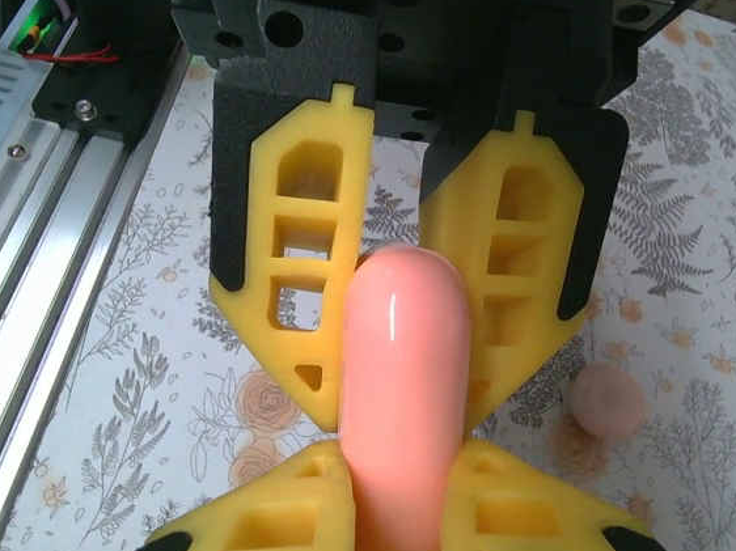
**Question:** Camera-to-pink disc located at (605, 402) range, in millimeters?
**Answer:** roughly 317 millimetres

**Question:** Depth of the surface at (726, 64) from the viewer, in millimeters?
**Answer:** roughly 531 millimetres

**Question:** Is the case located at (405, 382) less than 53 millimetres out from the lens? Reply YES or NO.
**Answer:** NO

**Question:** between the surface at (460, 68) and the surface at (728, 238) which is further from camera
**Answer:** the surface at (728, 238)

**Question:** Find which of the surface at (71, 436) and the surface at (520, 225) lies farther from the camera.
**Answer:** the surface at (71, 436)

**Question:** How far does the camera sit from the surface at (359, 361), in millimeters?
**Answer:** roughly 82 millimetres

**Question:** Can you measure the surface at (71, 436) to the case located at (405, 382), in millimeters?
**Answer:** roughly 267 millimetres

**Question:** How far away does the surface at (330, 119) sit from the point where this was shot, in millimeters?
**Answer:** roughly 83 millimetres

